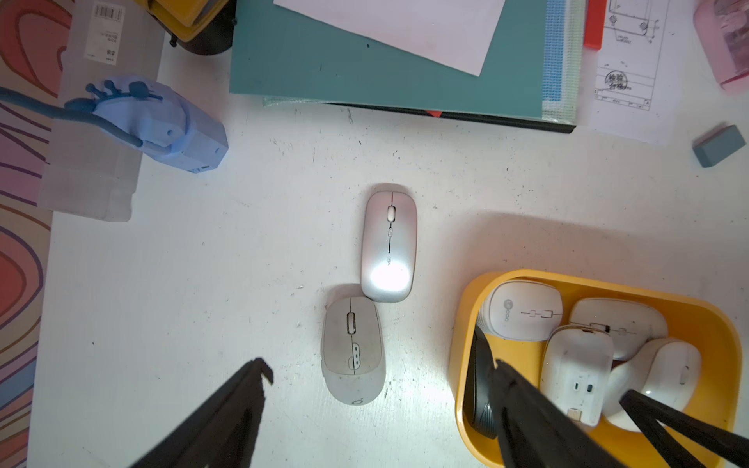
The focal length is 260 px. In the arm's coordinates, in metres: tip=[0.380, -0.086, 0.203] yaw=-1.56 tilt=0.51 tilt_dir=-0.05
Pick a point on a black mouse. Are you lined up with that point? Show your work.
Black mouse: pixel (477, 410)
Spot straight below the gripper: (370, 290)
Gap right in the picture ≈ 0.095 m
Gap up in the picture ≈ -0.096 m
Picture right, in the arm's axes = (cos(yaw), sin(yaw)) = (cos(-1.56), sin(-1.56)) = (0.011, -1.000)
Picture up, in the arm's axes = (-sin(yaw), cos(yaw)) = (1.000, 0.011)
Move = gap right · picture right + gap up · picture up = 0.095 · (0.011, -1.000) + (-0.096) · (1.000, 0.011) = (-0.095, -0.096) m
New position = tip + move = (0.380, -0.086) + (-0.095, -0.096) = (0.285, -0.182) m
Distance to move = √((-0.095)² + (-0.096)²) = 0.135 m
Lined up (within 0.02 m)? 0.135 ≥ 0.02, so no
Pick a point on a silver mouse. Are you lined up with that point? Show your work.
Silver mouse: pixel (388, 241)
Spot straight below the gripper: (370, 290)
Gap right in the picture ≈ 0.020 m
Gap up in the picture ≈ 0.047 m
Picture right, in the arm's axes = (cos(yaw), sin(yaw)) = (cos(-1.56), sin(-1.56)) = (0.011, -1.000)
Picture up, in the arm's axes = (-sin(yaw), cos(yaw)) = (1.000, 0.011)
Move = gap right · picture right + gap up · picture up = 0.020 · (0.011, -1.000) + 0.047 · (1.000, 0.011) = (0.047, -0.019) m
New position = tip + move = (0.380, -0.086) + (0.047, -0.019) = (0.427, -0.105) m
Distance to move = √(0.047² + (-0.019)²) = 0.051 m
Lined up (within 0.02 m)? 0.051 ≥ 0.02, so no
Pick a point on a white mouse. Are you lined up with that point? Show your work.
White mouse: pixel (352, 350)
Spot straight below the gripper: (370, 290)
Gap right in the picture ≈ -0.018 m
Gap up in the picture ≈ -0.051 m
Picture right, in the arm's axes = (cos(yaw), sin(yaw)) = (cos(-1.56), sin(-1.56)) = (0.011, -1.000)
Picture up, in the arm's axes = (-sin(yaw), cos(yaw)) = (1.000, 0.011)
Move = gap right · picture right + gap up · picture up = -0.018 · (0.011, -1.000) + (-0.051) · (1.000, 0.011) = (-0.051, 0.017) m
New position = tip + move = (0.380, -0.086) + (-0.051, 0.017) = (0.329, -0.069) m
Distance to move = √((-0.051)² + 0.017²) = 0.054 m
Lined up (within 0.02 m)? 0.054 ≥ 0.02, so no
